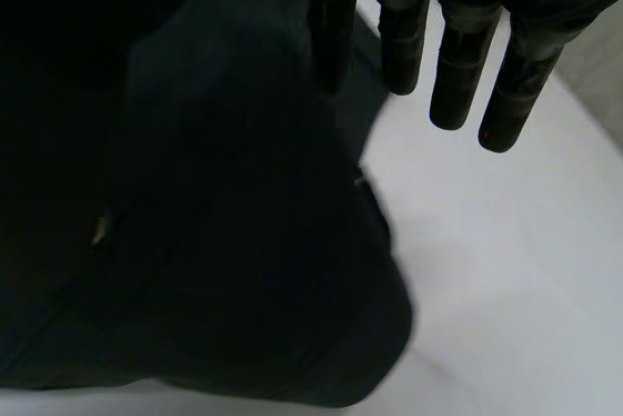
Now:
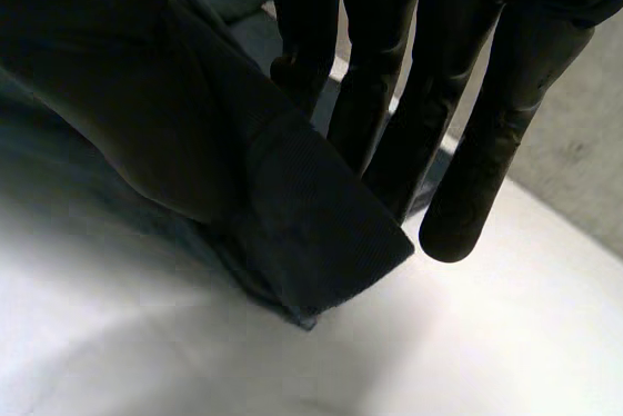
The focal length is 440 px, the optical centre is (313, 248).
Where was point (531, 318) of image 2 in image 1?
[613, 337]
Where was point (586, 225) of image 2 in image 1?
out of view
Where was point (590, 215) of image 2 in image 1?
out of view
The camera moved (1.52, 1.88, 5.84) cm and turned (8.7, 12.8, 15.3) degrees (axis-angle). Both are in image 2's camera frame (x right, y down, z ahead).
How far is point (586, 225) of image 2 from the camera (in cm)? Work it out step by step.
Match in image 1: out of view, so can't triangulate
Depth ≈ 55.0 cm
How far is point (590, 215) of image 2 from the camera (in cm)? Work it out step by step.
Match in image 1: out of view, so can't triangulate
Depth ≈ 54.5 cm
